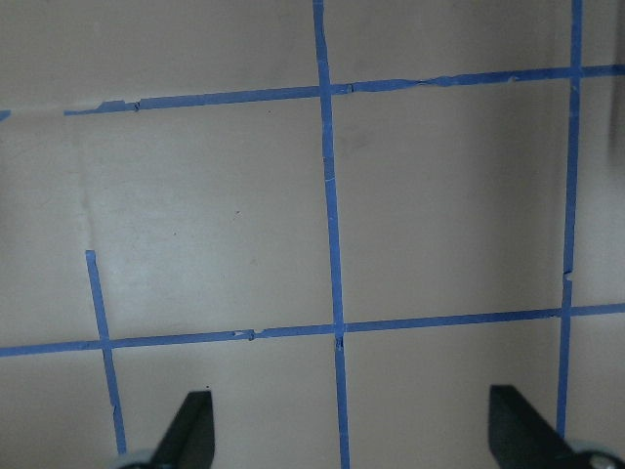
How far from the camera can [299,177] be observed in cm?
44.5

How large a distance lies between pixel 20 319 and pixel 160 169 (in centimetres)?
22.0

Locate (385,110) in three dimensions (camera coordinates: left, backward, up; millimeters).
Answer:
(-67, -434, 118)

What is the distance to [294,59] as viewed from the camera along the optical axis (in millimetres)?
424

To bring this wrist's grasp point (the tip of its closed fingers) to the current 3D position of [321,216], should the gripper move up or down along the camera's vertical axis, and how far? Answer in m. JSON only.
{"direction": "up", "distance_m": 0.076}

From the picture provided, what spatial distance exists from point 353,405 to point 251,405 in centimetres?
11.0

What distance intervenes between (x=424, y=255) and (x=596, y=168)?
0.614ft

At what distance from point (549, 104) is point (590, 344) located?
0.841 ft

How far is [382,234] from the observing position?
45.7 centimetres

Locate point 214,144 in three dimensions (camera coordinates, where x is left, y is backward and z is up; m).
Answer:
(0.097, -0.438, 0.087)

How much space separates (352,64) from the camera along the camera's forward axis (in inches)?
16.73

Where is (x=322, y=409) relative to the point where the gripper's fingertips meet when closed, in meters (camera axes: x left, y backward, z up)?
(0.003, -0.335, -0.134)

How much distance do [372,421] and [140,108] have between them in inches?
15.87

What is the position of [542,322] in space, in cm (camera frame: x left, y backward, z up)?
(-24.0, -47.7, -9.3)

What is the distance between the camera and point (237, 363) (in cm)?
48.4

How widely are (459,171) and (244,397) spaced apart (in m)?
0.326

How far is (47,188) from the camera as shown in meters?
0.445

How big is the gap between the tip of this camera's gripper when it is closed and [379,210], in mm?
308

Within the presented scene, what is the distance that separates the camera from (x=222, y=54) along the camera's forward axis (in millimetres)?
422

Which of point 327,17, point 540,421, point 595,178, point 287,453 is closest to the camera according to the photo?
point 540,421

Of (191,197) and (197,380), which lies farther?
(197,380)

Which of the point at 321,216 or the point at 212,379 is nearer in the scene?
the point at 321,216

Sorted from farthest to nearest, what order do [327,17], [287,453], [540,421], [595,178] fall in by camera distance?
[287,453]
[595,178]
[327,17]
[540,421]

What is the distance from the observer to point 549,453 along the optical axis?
0.110 meters

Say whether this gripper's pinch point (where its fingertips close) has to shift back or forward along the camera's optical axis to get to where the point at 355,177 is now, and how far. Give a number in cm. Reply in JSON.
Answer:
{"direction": "forward", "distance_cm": 28.6}

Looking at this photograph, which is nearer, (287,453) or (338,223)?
(338,223)

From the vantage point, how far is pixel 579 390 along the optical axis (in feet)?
1.618
